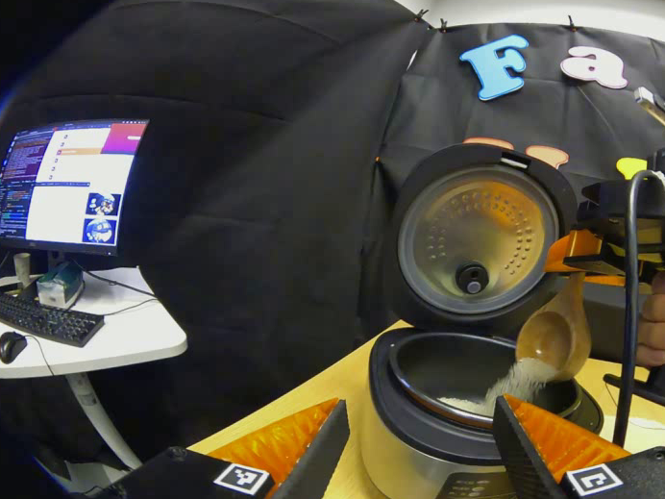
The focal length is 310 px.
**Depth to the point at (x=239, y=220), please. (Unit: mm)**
Around 834 millimetres.

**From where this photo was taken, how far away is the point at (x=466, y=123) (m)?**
Around 0.867 metres.

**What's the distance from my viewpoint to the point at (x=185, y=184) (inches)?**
Around 29.5 inches.

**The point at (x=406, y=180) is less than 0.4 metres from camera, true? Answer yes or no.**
Yes.

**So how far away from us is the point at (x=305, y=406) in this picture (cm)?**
Around 33.8 centimetres.

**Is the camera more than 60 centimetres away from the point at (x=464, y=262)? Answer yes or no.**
No.

